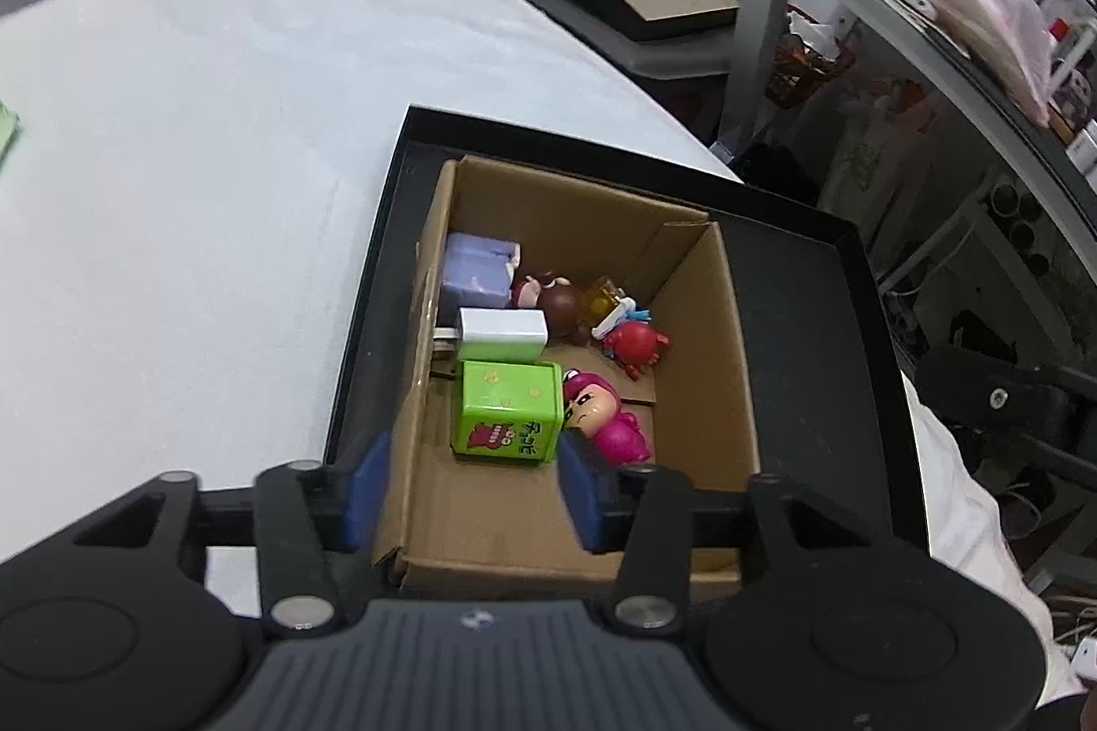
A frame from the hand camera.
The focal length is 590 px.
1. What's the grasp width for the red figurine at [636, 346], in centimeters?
2.9 cm.
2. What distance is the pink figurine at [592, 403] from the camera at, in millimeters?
284 mm.
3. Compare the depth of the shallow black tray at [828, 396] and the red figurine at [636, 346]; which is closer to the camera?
The red figurine.
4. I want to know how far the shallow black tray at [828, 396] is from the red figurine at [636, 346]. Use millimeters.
182 mm.
